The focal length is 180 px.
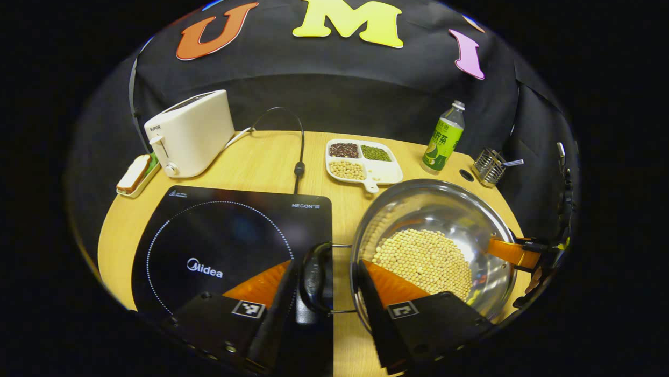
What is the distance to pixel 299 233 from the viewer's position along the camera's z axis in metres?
0.17

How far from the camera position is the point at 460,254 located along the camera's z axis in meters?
0.18

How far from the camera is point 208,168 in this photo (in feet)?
0.94

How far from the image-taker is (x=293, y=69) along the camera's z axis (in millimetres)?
359

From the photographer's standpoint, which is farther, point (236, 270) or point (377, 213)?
point (377, 213)

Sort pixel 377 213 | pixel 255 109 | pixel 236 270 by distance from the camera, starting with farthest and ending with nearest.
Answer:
pixel 255 109 → pixel 377 213 → pixel 236 270

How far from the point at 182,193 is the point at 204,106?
19.3cm

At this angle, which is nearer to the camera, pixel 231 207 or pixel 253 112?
pixel 231 207

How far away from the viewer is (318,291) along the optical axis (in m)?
0.11

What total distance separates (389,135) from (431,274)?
0.52m

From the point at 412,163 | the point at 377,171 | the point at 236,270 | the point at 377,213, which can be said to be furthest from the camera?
the point at 412,163

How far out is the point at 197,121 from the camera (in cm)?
21.4

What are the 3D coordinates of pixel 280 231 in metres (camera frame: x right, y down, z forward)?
(-0.055, 0.050, 0.165)

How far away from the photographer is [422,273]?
0.16 metres

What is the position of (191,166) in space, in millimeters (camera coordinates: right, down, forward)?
(-265, -49, 236)

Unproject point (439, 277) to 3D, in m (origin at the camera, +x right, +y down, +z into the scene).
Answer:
(0.130, 0.123, 0.156)

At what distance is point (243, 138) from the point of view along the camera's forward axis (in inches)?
15.19

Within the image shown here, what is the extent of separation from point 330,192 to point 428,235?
0.17m

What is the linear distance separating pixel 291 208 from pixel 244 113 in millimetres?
433

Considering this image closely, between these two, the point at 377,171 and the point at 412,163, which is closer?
the point at 377,171

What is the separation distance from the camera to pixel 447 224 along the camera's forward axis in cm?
20.8

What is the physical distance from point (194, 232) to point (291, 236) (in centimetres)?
11.9

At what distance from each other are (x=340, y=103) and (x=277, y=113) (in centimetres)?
19.0
